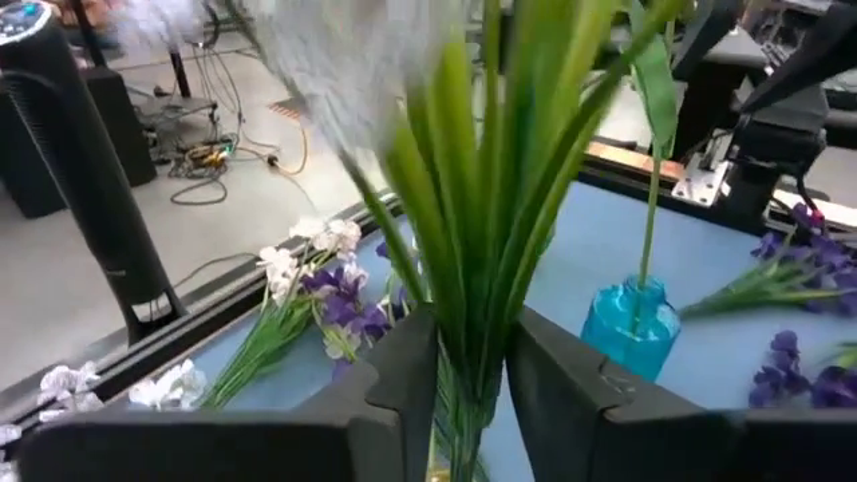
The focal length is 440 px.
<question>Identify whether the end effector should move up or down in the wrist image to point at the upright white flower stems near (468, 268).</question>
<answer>Go up.</answer>
